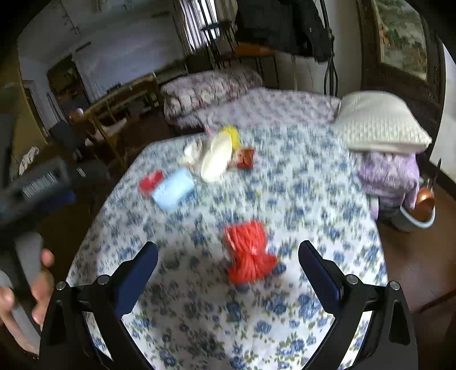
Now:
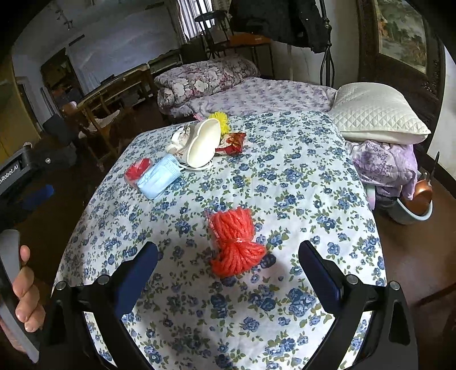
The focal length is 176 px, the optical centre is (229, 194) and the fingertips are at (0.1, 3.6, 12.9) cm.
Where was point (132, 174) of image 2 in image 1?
[145, 186]
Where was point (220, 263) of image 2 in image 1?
[236, 272]
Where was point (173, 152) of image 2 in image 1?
[187, 166]
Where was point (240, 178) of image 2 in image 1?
[251, 192]
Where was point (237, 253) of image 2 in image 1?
[252, 262]
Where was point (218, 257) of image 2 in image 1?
[234, 266]
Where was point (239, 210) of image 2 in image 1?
[253, 223]
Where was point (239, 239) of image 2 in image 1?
[254, 250]
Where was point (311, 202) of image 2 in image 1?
[318, 215]
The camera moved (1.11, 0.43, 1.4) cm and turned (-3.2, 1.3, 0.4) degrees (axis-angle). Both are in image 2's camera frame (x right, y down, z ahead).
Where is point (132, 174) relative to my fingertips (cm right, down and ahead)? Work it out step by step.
In image 1: (145, 186)
Lens distortion: too large to triangulate
Depth by eye ≈ 25.3 cm
Right of the camera ≈ -15.7 cm
Down from the camera ≈ -3.1 cm
From the fingertips = (right, down, depth) - fingertips = (-15.7, -3.1, 25.3) - (0.1, 3.6, 12.9) = (-15.8, -6.7, 12.4) cm
Is that point where the fingertips would close? no
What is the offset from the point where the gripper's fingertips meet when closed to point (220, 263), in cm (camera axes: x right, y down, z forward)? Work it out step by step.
In image 1: (236, 272)
Lens distortion: too large to triangulate
Depth by eye ≈ 14.1 cm
Right of the camera ≈ -0.8 cm
Down from the camera ≈ 5.9 cm
From the fingertips = (right, down, depth) - fingertips = (-0.8, 5.9, 14.1) - (0.1, 3.6, 12.9) = (-0.9, 2.3, 1.2) cm
Is that point where the fingertips would close? no
